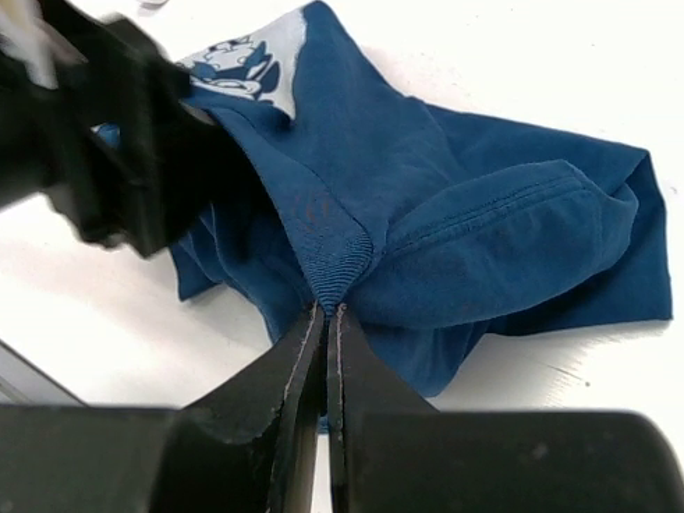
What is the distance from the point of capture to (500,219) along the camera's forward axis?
0.191 m

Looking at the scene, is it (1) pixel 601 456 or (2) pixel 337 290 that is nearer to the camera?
(1) pixel 601 456

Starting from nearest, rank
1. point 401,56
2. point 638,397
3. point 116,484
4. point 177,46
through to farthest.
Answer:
point 116,484
point 638,397
point 401,56
point 177,46

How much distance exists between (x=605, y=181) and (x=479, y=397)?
137mm

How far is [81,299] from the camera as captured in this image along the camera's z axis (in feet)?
1.485

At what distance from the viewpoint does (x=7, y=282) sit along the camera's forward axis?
0.497m

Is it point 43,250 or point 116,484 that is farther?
point 43,250

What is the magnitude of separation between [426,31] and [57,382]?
397 millimetres

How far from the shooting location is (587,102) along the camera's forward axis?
343 millimetres

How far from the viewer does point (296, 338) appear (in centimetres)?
11.5

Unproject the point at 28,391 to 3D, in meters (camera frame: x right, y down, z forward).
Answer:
(-0.256, 0.110, 0.446)

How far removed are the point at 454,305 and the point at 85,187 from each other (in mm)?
145

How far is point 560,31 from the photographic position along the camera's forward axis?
370 millimetres

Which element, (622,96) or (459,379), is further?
(622,96)

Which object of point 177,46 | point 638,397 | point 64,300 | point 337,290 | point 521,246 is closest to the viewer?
point 337,290

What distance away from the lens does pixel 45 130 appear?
0.620 ft

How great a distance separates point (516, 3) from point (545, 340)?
25.0 centimetres

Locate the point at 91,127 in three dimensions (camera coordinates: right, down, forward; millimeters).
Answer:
(-93, -48, 202)

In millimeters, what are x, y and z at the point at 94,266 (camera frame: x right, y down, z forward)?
(-208, 9, 461)

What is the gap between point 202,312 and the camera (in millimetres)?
399

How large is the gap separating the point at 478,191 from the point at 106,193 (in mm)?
146

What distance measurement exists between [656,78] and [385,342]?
0.274 meters

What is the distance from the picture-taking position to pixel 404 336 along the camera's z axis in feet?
0.604
